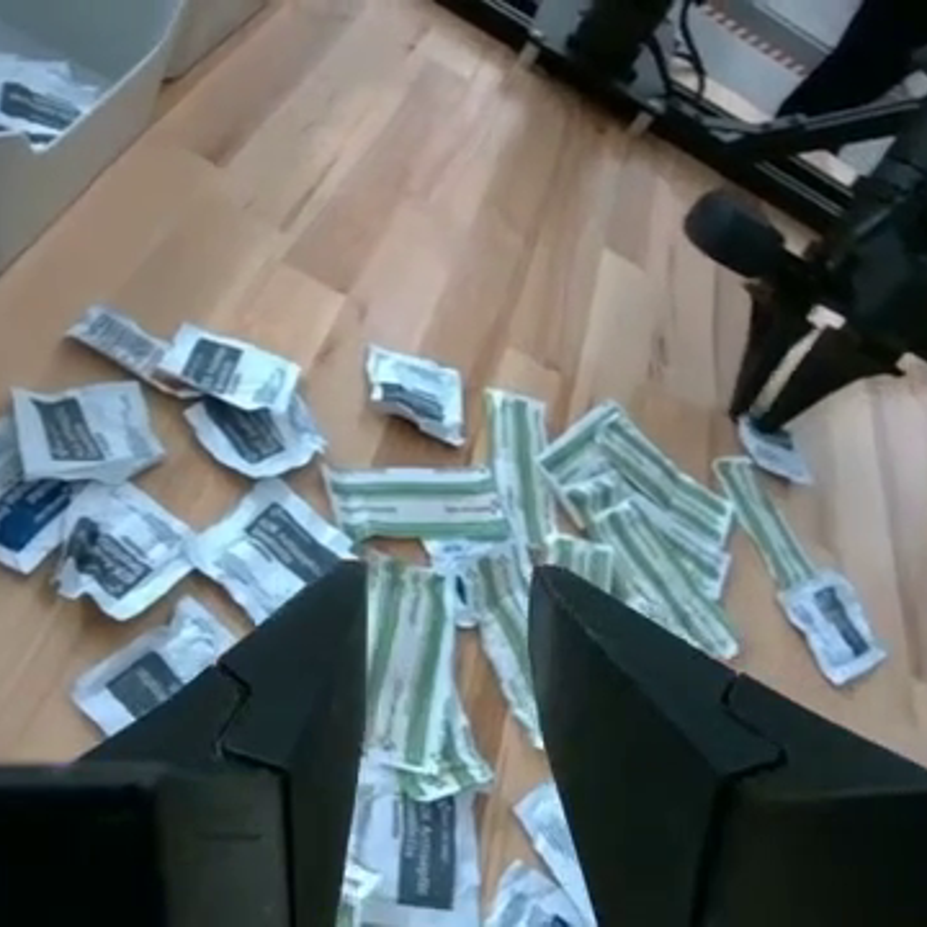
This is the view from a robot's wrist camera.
How much reach is still needed along the approach axis to get level with the green-white strip sachet seen at column 421, row 503? No need to be exact. Reply in plain English. Something like 242 mm.
Is the gripper's aim off the green-white strip sachet seen at column 421, row 503 by no more than 50 mm? (Y/N) N.
